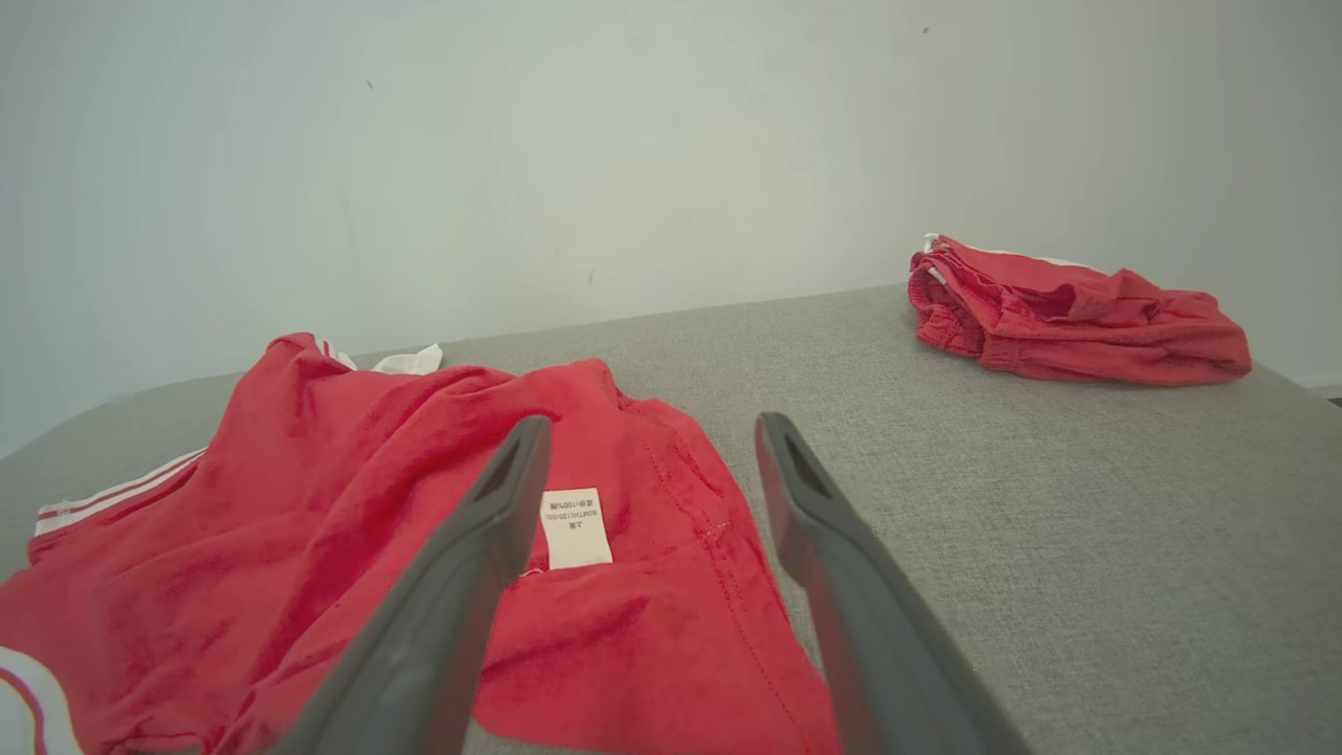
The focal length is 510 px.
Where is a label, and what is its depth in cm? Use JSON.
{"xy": [574, 527], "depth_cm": 20.3}
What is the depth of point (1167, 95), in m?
0.498
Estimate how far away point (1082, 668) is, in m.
0.164
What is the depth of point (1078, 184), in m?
0.557
